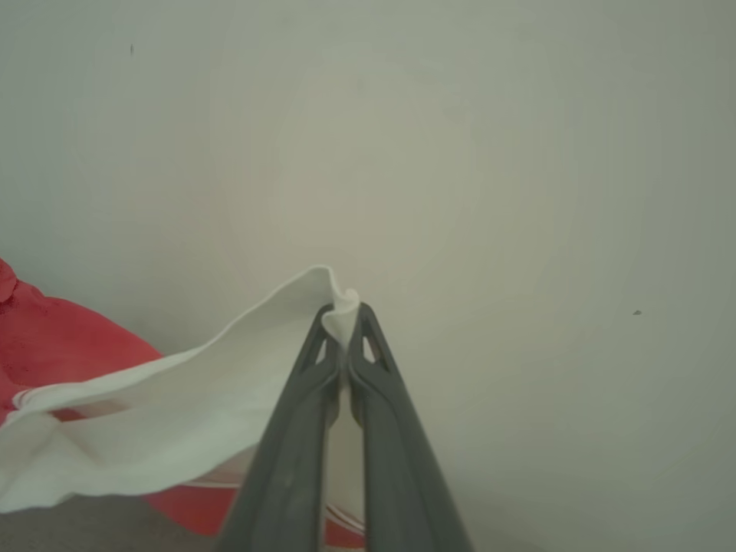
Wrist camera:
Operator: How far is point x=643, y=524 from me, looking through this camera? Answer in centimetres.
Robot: In camera coordinates, point x=643, y=524 has a depth of 41.6 centimetres.
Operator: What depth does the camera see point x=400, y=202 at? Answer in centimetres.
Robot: Along the camera's viewing axis, point x=400, y=202 is 38.0 centimetres out.
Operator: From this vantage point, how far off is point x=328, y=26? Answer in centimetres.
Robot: The estimated depth of point x=328, y=26 from the camera is 35.5 centimetres.
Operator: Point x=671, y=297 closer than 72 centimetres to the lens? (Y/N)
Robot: Y
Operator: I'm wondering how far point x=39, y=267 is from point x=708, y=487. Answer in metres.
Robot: From point x=708, y=487 to point x=39, y=267 it is 0.843 metres.
